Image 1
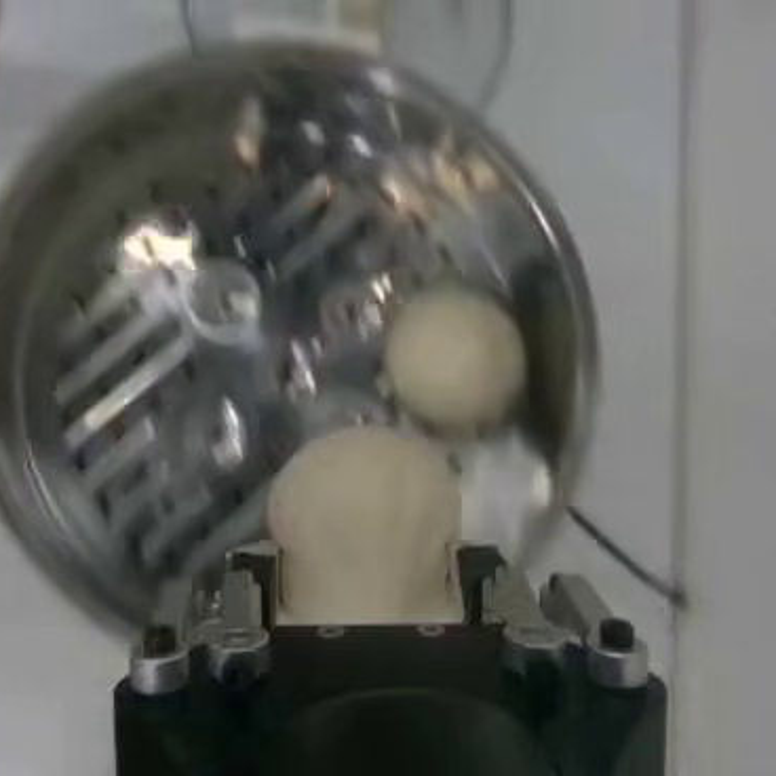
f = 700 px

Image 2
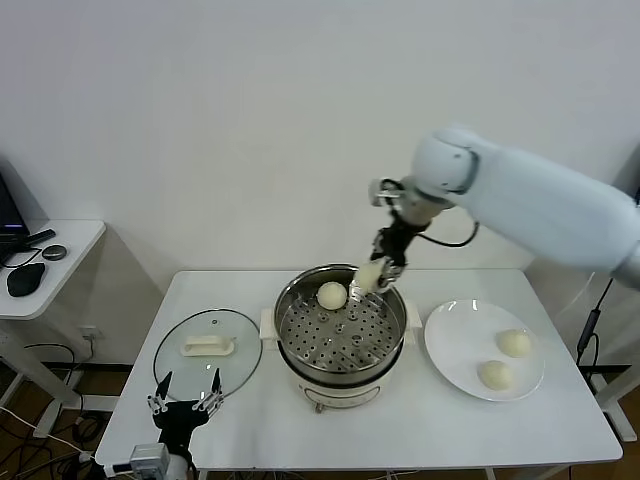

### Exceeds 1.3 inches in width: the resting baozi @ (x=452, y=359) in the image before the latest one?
Yep

